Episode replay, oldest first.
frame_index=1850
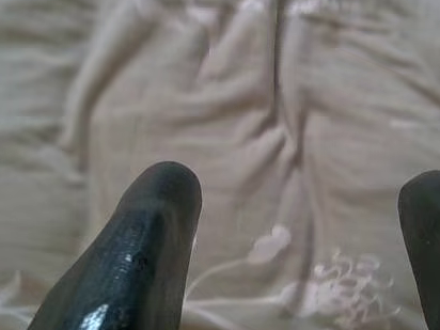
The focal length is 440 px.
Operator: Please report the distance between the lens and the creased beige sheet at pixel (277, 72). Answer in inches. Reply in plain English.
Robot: From the lens, the creased beige sheet at pixel (277, 72) is about 12.0 inches away.
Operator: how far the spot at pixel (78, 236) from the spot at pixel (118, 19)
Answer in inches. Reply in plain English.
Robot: The vector from the spot at pixel (78, 236) to the spot at pixel (118, 19) has a length of 5.9 inches.
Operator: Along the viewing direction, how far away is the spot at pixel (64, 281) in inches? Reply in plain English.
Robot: The spot at pixel (64, 281) lies at roughly 2.6 inches from the camera.
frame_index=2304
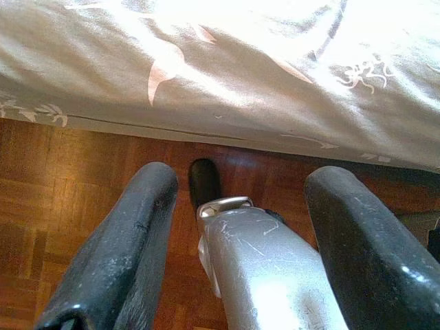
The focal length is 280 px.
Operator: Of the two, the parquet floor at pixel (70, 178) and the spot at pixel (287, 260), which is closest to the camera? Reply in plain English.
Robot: For the parquet floor at pixel (70, 178) versus the spot at pixel (287, 260), closer to the camera is the spot at pixel (287, 260).
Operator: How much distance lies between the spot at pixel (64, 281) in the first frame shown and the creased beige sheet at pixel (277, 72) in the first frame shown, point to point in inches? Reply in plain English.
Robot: The Euclidean distance from the spot at pixel (64, 281) in the first frame shown to the creased beige sheet at pixel (277, 72) in the first frame shown measures 10.3 inches.
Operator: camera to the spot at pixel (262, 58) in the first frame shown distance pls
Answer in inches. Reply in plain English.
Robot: The picture puts the spot at pixel (262, 58) in the first frame shown at a depth of 12.0 inches.
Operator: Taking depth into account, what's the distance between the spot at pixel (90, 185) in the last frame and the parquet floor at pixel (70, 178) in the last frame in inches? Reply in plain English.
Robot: distance from the spot at pixel (90, 185) in the last frame to the parquet floor at pixel (70, 178) in the last frame is roughly 2.1 inches
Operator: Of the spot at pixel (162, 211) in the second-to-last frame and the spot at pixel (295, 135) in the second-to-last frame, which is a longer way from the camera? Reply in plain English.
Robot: Of the two, the spot at pixel (162, 211) in the second-to-last frame and the spot at pixel (295, 135) in the second-to-last frame, the farther is the spot at pixel (295, 135) in the second-to-last frame.
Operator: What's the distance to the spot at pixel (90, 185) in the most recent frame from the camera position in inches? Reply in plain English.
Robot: The range from the camera to the spot at pixel (90, 185) in the most recent frame is 26.1 inches.
